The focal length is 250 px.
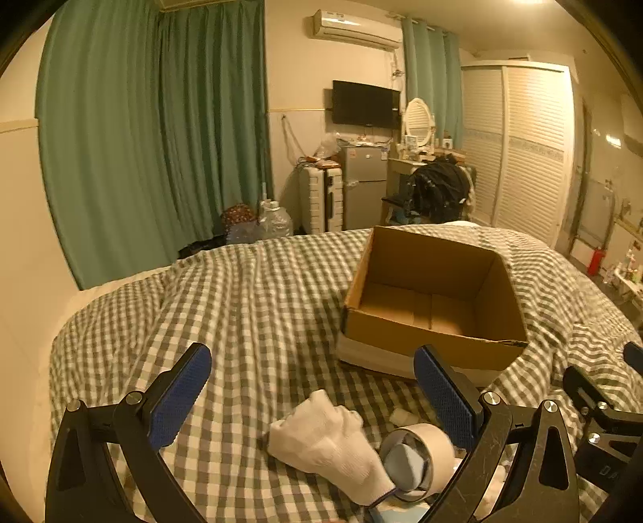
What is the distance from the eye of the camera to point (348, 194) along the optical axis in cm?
195.8

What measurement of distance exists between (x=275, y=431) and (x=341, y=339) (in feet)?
0.418

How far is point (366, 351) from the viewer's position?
0.889 ft

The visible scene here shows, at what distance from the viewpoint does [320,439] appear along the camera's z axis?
0.592ft

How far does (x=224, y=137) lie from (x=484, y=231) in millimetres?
2113

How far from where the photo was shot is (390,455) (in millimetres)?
186

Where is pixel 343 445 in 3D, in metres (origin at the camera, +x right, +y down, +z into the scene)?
(0.027, 0.147, 0.176)

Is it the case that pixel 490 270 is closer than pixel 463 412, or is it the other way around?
pixel 463 412

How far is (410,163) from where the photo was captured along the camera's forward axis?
1.930 meters

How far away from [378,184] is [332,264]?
1.821 m

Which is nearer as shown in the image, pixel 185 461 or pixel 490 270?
pixel 185 461

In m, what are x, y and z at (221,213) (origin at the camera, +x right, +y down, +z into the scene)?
(-0.854, -0.584, 2.190)

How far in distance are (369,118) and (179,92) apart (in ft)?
5.826

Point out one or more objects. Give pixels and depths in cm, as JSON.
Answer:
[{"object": "white glove", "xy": [324, 434], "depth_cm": 18.5}]

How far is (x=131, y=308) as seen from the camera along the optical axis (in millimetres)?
344

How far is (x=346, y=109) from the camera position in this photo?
189.9 cm

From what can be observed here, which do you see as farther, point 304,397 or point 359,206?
point 359,206

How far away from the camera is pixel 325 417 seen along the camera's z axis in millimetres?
198
